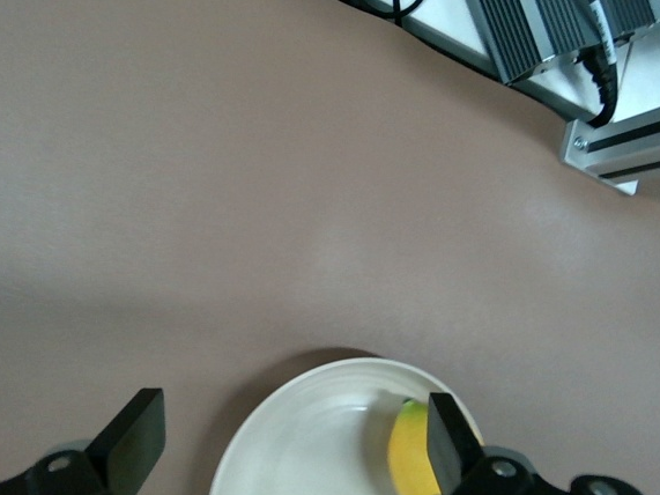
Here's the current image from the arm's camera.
The depth of the lemon @ (413, 472) is 0.284 metres.
The camera is separated from pixel (296, 264) by 0.318 metres.
From the viewpoint of this photo, pixel (570, 310) is 0.381 metres away.
The distance between the lens and pixel (74, 451) is 0.109 metres.
From the camera's viewpoint, the farther of pixel (209, 301) and pixel (659, 445) is pixel (659, 445).
Taking depth into account, pixel (209, 301) and pixel (89, 382) are 0.088 metres apart.
